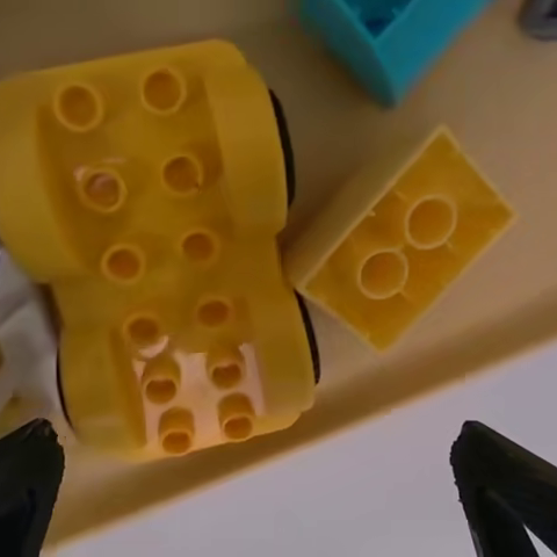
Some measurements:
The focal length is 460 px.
Prompt: Tapping the teal block located at (389, 40) on its right edge sends it which way, away from the centre or toward the centre of the image?
Options: away from the centre | toward the centre
Response: toward the centre

Prompt: If a hand at the photo's centre reaches for the teal block located at (389, 40), does it go right or left?
Options: left | right
Response: right

Prompt: For a grab at the centre of this view, which way should the robot correct to get the yellow block located at (403, 239), left or right?
Options: right | left
Response: right

